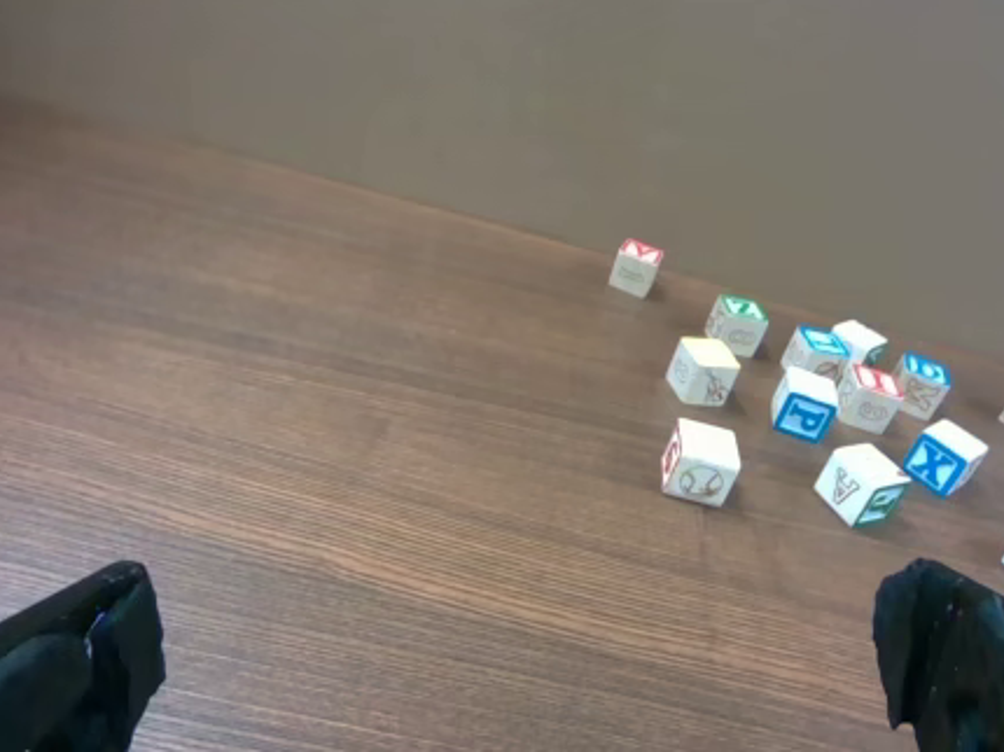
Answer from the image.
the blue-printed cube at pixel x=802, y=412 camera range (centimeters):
45
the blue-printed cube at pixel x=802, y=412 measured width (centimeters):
3
